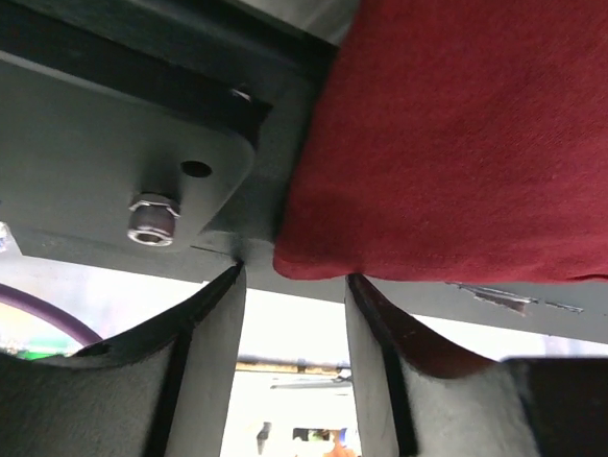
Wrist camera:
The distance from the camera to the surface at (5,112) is 3 inches.
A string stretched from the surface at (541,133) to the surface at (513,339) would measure 11 inches.
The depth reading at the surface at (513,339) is 12 inches.
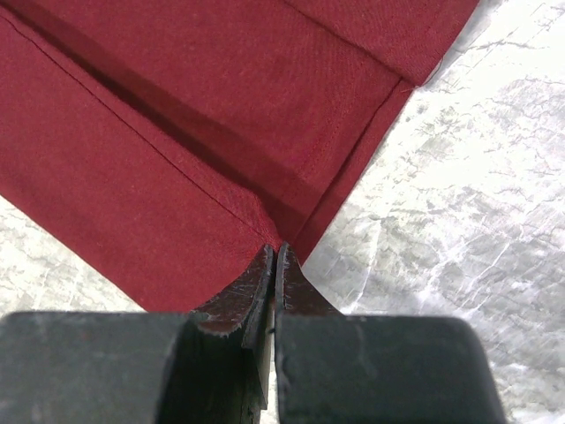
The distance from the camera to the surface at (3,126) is 9 inches.
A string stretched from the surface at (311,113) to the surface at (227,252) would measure 4 inches.
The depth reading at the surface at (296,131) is 7 inches.
